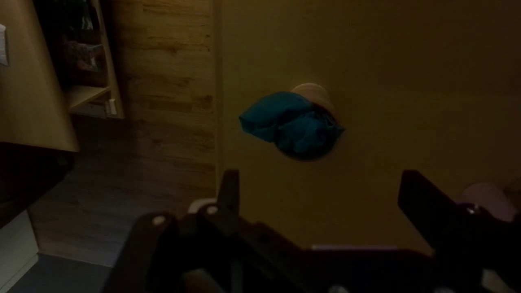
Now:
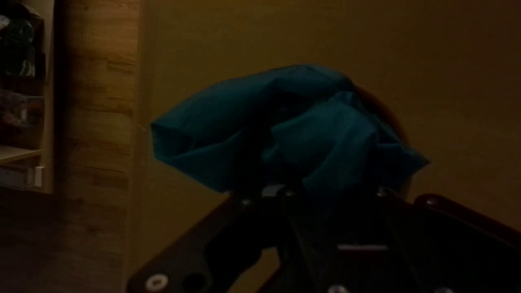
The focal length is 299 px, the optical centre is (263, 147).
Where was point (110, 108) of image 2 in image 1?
[152, 45]
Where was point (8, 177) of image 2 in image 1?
[92, 109]
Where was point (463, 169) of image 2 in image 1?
[384, 114]
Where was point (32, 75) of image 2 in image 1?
[91, 28]
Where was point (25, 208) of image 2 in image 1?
[103, 129]
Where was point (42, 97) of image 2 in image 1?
[101, 45]
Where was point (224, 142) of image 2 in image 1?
[269, 128]
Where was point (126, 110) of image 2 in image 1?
[166, 46]
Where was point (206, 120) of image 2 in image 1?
[262, 120]
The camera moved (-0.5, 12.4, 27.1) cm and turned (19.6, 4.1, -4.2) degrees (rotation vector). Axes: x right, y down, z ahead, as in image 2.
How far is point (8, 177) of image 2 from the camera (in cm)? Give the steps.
In image 1: (92, 109)
Lens distortion: small
With the camera's turn undone = (92, 109) rotated by (-19.6, -4.1, 4.2) degrees = (60, 199)
Shift in x = 60 - 8 = 52 px
Pixels from centre = 60 - 263 = -203 px
Depth = (focal length * move right - pixels from centre * move ahead) / shift = (299 * (-0.5) - (-203) * 27.1) / 52 = (-149.5 - (-5501.3)) / 52 = 5351.8 / 52 = 102.9 cm
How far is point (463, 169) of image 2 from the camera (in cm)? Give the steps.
In image 1: (384, 114)
Lens distortion: small
With the camera's turn undone = (384, 114) rotated by (-19.6, -4.1, 4.2) degrees = (361, 225)
Shift in x = 361 - 463 = -102 px
Pixels from centre = 361 - 263 = 98 px
Depth = (focal length * move right - pixels from centre * move ahead) / shift = (299 * (-0.5) - 98 * 27.1) / (-102) = (-149.5 - 2655.8) / (-102) = -2805.3 / (-102) = 27.5 cm
